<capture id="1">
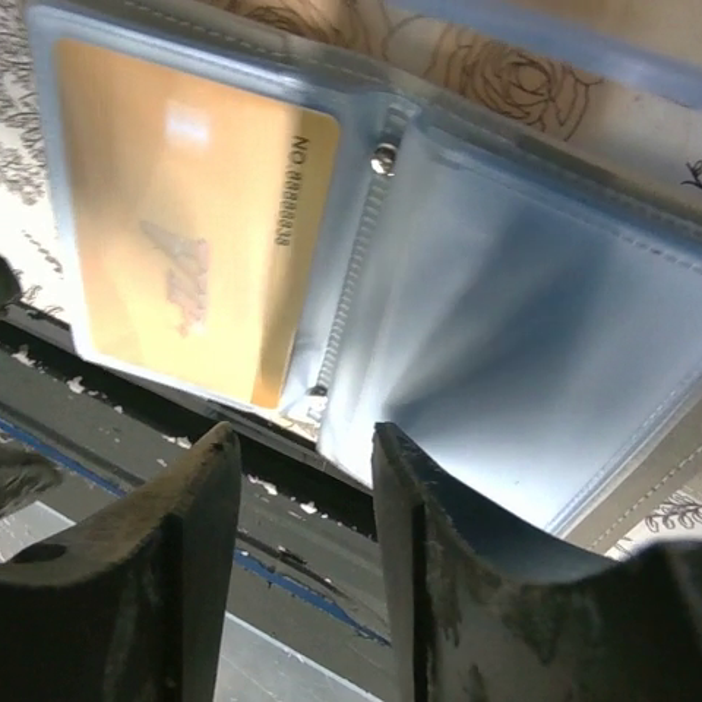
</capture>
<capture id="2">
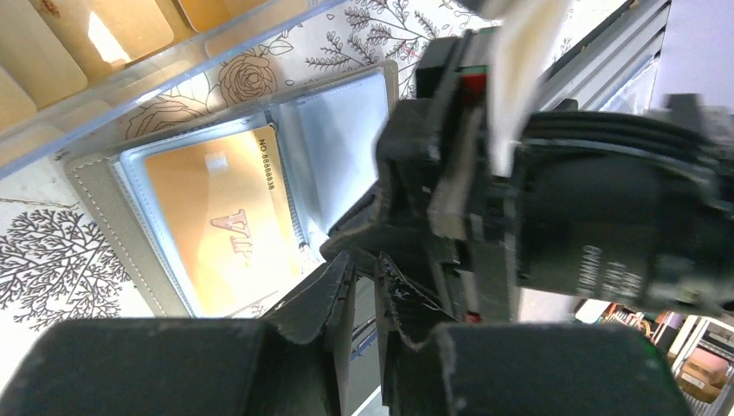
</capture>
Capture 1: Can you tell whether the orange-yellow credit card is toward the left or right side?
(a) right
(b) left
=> (b)
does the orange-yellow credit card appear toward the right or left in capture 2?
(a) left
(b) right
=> (a)
